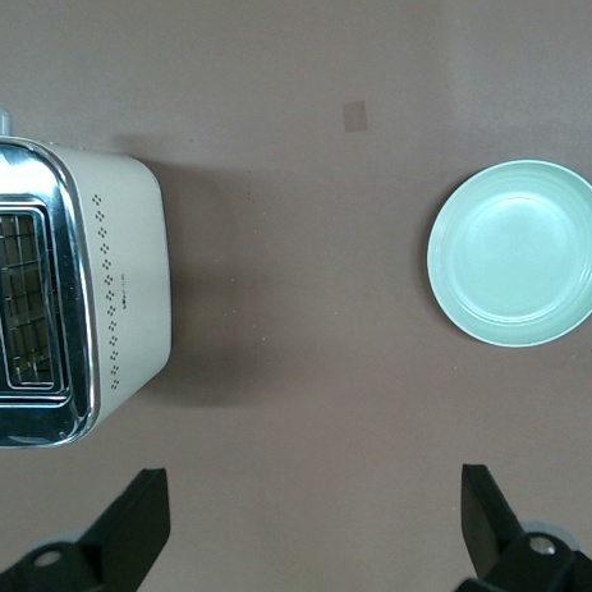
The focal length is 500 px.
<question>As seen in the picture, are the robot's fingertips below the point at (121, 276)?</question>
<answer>Yes.</answer>
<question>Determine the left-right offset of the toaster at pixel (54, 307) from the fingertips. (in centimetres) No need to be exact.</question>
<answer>Left: 22 cm.</answer>
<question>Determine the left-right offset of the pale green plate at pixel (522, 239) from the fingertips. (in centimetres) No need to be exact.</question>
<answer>Right: 20 cm.</answer>
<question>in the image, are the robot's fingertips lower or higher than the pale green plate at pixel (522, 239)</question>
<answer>Lower.</answer>
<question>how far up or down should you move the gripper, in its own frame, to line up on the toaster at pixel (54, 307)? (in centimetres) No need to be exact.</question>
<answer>Up: 3 cm.</answer>
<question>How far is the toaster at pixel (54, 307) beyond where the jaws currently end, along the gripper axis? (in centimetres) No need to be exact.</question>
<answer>Around 22 cm.</answer>
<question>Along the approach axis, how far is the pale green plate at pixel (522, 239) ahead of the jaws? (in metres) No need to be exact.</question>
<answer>Around 0.38 m.</answer>
